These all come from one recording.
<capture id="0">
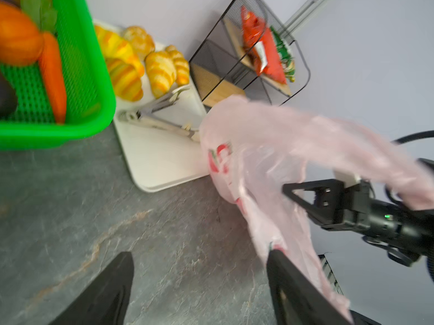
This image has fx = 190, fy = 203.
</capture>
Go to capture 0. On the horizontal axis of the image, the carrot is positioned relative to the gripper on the left.
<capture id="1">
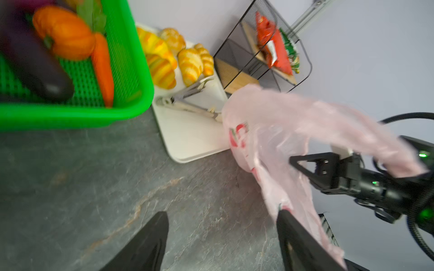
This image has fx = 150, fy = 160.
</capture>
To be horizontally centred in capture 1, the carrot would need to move right.
